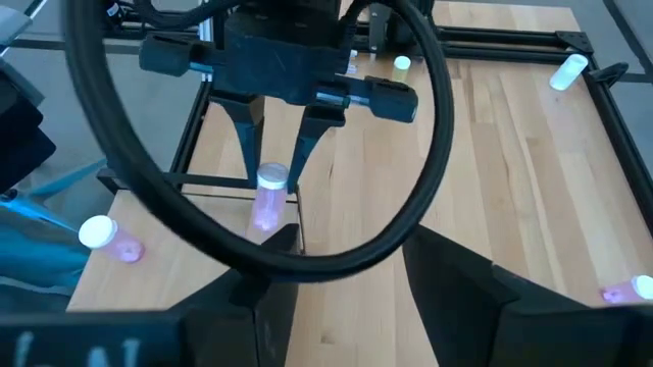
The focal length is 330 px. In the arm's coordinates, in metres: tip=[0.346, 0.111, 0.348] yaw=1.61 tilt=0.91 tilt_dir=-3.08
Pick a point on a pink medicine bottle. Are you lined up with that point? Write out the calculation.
Pink medicine bottle: pixel (269, 199)
Spot straight below the gripper: (341, 342)
Error right in the picture ≈ -0.061 m
Error up in the picture ≈ 0.088 m
Picture right, in the arm's axes = (cos(yaw), sin(yaw)) = (cos(1.61), sin(1.61)) = (-0.039, 0.999)
Picture up, in the arm's axes = (-sin(yaw), cos(yaw)) = (-0.999, -0.039)
Move = error right · picture right + error up · picture up = -0.061 · (-0.039, 0.999) + 0.088 · (-0.999, -0.039) = (-0.086, -0.064) m
New position = tip + move = (0.346, 0.111) + (-0.086, -0.064) = (0.260, 0.047) m
Length of the move = √((-0.086)² + (-0.064)²) = 0.107 m
Lined up (within 0.02 m)? 0.107 ≥ 0.02, so no
